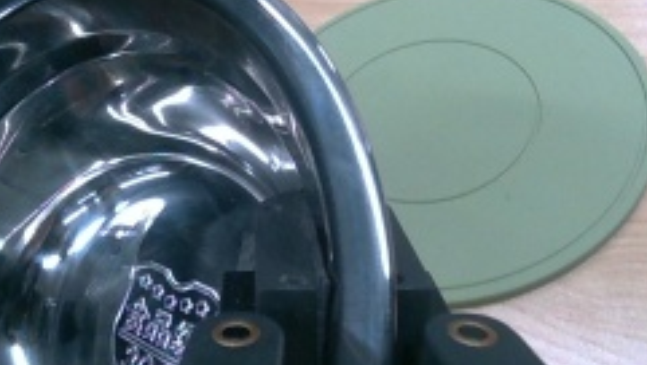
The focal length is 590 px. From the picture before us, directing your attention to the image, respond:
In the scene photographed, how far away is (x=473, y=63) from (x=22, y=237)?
0.605ft

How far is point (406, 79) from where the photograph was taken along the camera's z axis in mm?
254

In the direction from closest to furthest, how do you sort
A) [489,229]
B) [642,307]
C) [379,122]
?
1. [642,307]
2. [489,229]
3. [379,122]

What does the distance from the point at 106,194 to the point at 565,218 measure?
0.15 meters

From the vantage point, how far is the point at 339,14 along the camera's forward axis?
289 millimetres

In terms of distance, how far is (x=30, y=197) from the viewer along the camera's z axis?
161 millimetres

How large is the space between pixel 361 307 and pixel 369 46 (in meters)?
0.21

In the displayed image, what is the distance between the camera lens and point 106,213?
16.1cm

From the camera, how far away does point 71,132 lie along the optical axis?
15.9cm

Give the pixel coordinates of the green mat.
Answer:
(506,132)

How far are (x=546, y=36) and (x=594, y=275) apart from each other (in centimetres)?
10.4

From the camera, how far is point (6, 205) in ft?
0.52

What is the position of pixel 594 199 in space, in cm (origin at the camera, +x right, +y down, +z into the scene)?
(8.9, 0.6, 20.2)

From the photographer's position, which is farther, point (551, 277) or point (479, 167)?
point (479, 167)

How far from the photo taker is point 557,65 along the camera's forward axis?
0.24m

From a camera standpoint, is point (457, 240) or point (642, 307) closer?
point (642, 307)

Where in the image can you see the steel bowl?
(73, 288)

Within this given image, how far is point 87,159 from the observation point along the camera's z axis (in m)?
0.16

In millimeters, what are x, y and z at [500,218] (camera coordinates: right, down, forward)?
(60, 13, 206)
